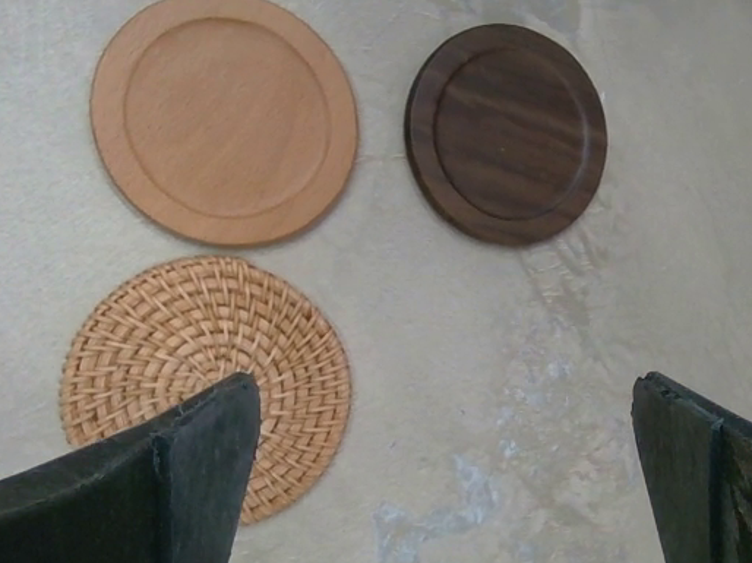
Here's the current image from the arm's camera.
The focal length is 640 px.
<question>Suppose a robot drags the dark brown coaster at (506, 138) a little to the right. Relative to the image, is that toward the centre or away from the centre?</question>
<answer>away from the centre</answer>
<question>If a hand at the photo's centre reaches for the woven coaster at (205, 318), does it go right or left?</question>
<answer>left</answer>
